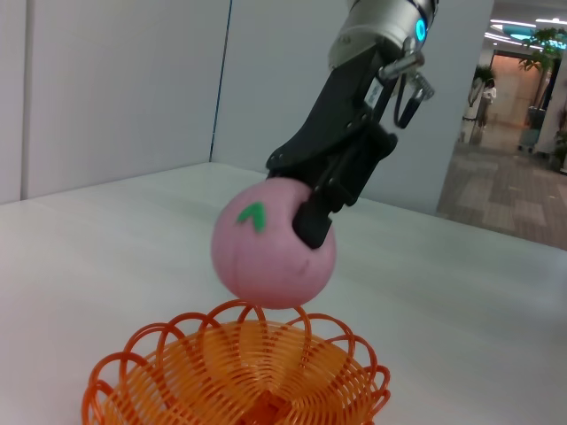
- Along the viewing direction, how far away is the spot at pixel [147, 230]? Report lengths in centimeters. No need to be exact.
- Approx. 53 cm
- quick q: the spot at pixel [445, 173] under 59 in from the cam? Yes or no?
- Yes
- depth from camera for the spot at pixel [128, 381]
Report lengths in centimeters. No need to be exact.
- Approx. 24 cm
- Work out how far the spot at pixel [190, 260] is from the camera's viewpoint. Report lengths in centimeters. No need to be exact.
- Approx. 48 cm
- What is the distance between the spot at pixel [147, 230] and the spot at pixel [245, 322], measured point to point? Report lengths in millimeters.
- Approx. 250 mm
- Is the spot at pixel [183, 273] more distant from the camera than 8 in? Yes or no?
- Yes
